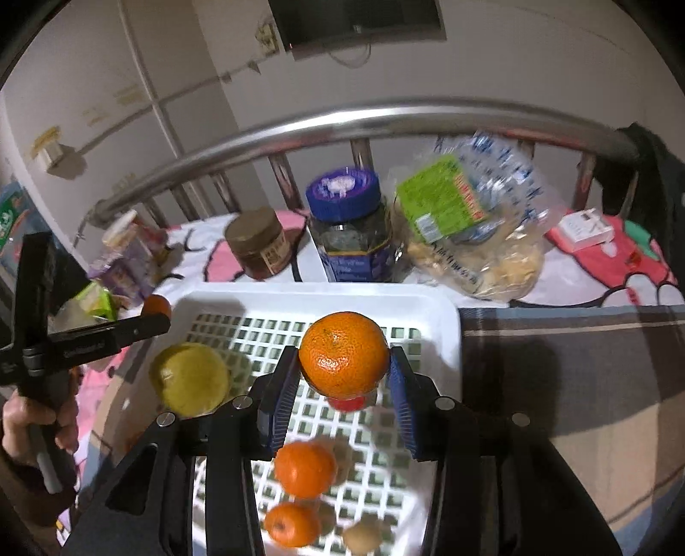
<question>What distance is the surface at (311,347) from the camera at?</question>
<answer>10.8 cm.</answer>
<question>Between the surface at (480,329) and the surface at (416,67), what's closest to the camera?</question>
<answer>The surface at (480,329).</answer>
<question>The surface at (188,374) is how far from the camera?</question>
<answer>17.0 cm.</answer>
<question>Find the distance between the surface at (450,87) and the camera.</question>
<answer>93.0 cm.</answer>
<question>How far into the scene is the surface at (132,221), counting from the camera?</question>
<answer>38.7 cm.</answer>
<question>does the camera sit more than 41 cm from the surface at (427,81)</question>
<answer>Yes.</answer>
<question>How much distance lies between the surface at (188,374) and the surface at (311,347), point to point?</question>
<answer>12.9 cm.</answer>
